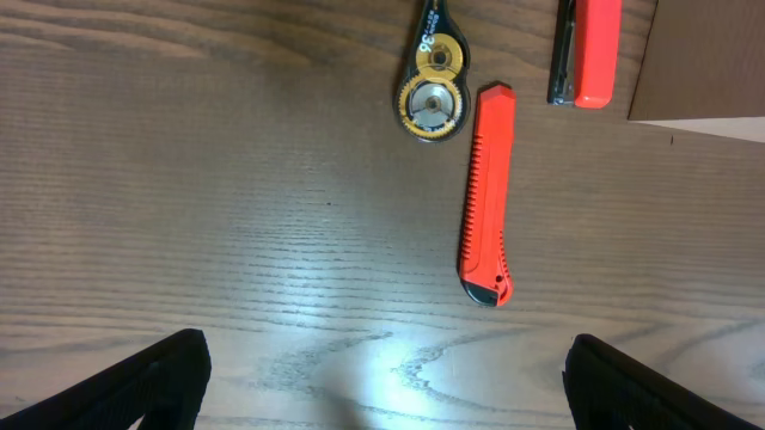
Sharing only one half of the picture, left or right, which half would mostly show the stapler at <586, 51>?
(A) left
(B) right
B

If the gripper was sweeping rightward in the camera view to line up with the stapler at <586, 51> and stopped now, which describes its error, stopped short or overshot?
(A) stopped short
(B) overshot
A

